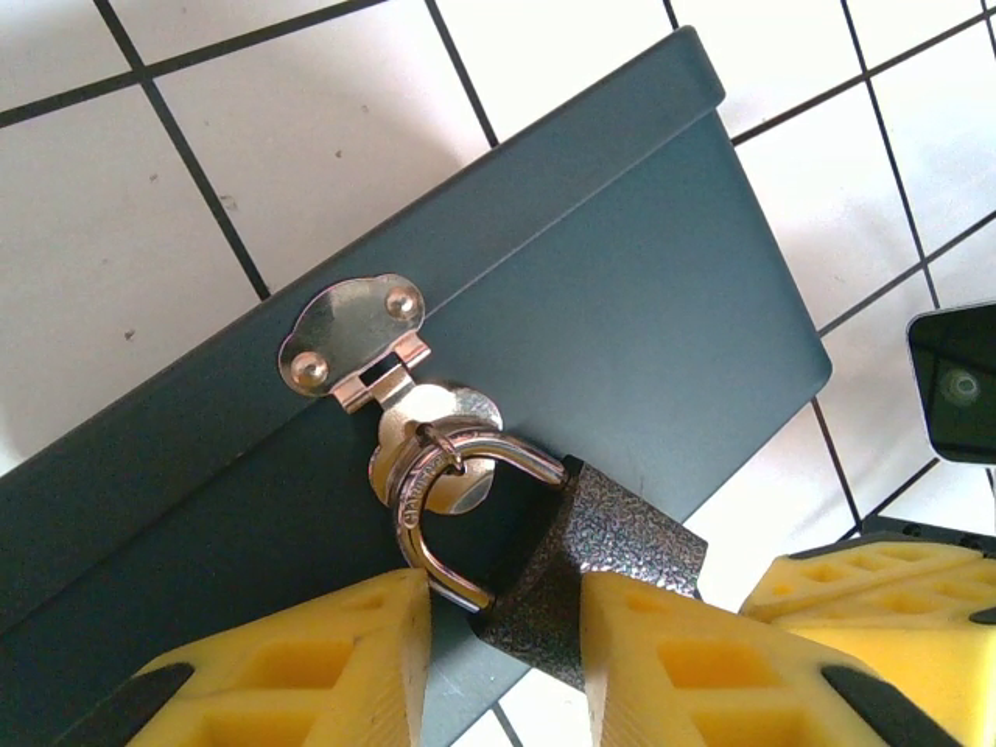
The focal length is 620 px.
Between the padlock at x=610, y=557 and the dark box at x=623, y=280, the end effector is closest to the padlock.
